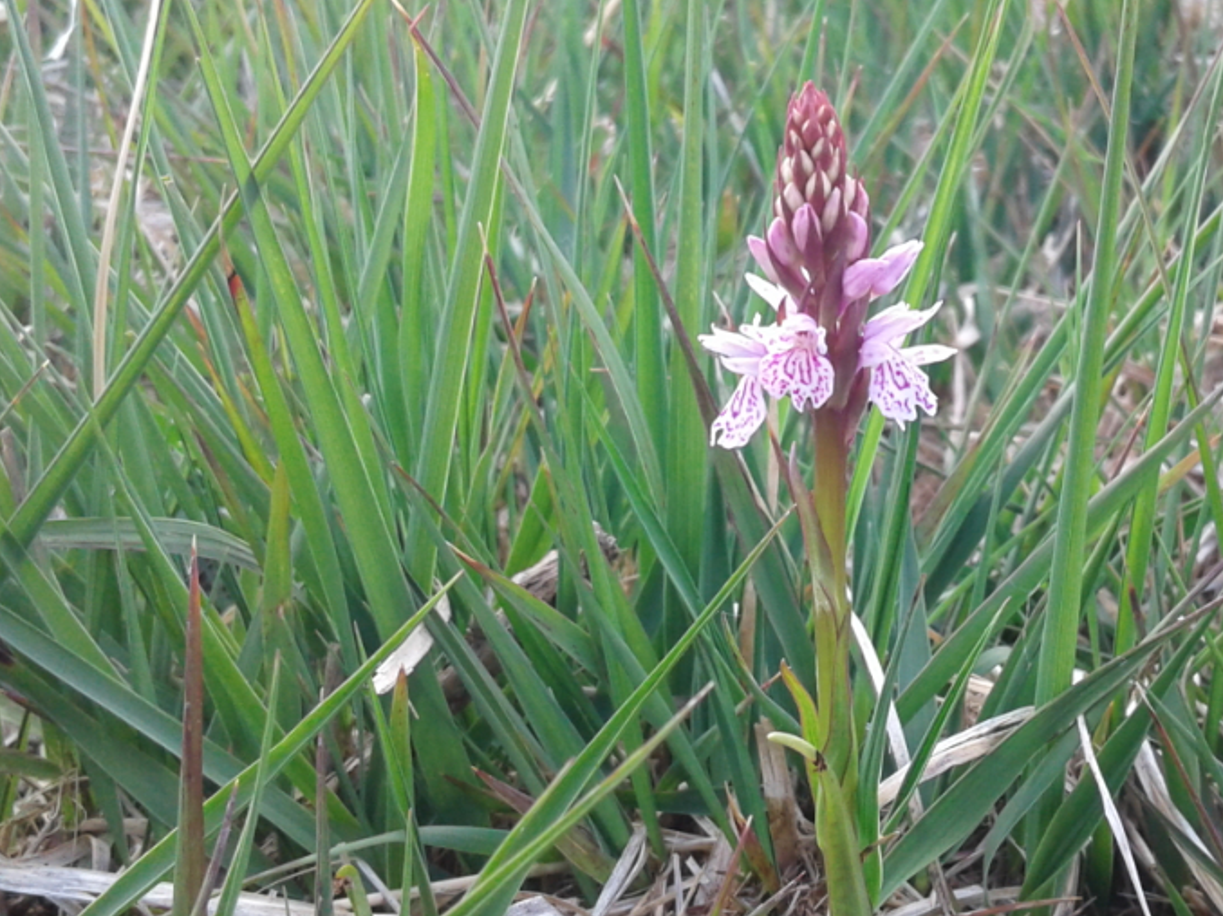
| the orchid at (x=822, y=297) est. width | 3 cm |
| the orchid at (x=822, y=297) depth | 25 cm |
